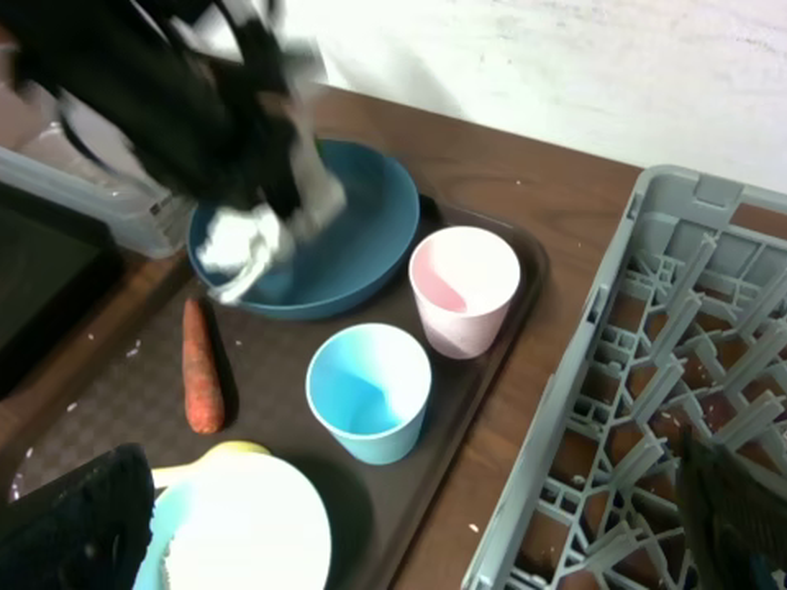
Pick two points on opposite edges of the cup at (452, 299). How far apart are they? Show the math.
True size ≈ 9.3 cm
Edge pixels: (433, 345), (483, 229)
Size in pixels = √((483 - 433)² + (345 - 229)²) = 126 px
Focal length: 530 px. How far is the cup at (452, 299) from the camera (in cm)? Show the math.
Depth = focal length · true size / size in pixels = 530 · 9.3 / 126 = 39.1 cm
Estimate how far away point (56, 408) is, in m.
0.417
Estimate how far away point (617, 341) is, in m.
0.405
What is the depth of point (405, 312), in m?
0.448
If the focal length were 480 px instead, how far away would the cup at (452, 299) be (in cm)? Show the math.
Depth = focal length · true size / size in pixels = 480 · 9.3 / 126 = 35.4 cm
